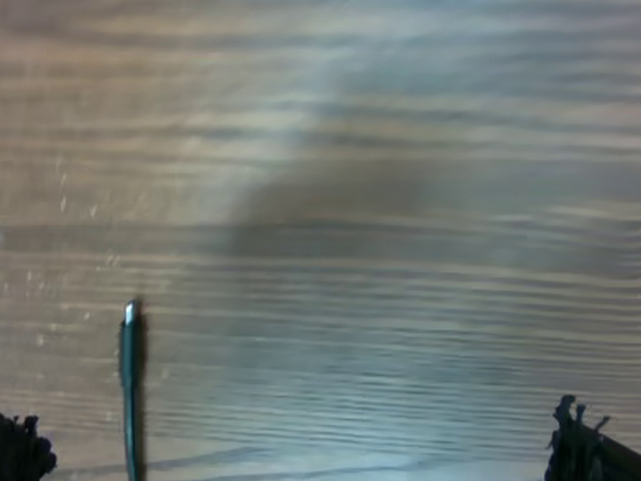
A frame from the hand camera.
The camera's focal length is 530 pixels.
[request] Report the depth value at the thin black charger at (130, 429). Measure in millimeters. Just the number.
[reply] 212
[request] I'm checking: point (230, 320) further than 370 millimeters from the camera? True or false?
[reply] false
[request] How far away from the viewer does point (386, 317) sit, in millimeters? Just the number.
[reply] 195
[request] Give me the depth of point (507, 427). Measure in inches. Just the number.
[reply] 7.8
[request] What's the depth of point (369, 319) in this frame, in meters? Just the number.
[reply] 0.196
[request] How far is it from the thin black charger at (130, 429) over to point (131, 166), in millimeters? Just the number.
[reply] 106
